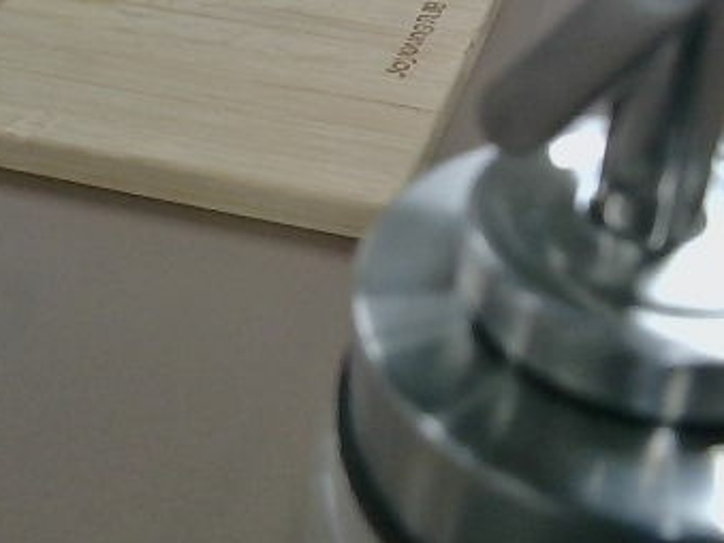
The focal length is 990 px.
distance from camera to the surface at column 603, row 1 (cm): 13
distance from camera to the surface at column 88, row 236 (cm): 34
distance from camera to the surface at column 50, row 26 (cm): 42
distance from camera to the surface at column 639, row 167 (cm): 16
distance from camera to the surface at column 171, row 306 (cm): 32
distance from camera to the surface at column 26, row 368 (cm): 30
